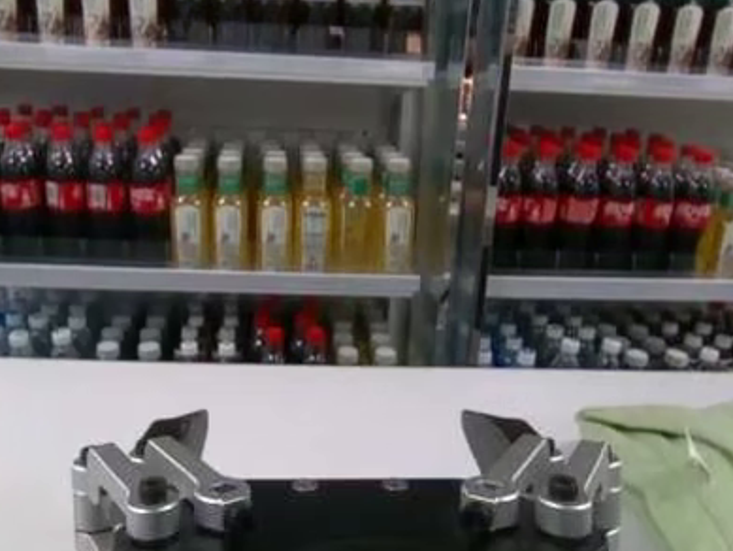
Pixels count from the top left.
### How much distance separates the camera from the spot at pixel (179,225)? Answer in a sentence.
The z-distance from the camera to the spot at pixel (179,225) is 103.7 centimeters.

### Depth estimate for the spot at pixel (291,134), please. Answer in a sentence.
Looking through the camera, the spot at pixel (291,134) is about 132.9 centimeters away.

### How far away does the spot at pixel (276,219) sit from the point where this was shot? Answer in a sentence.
The spot at pixel (276,219) appears at a camera distance of 106.0 centimeters.

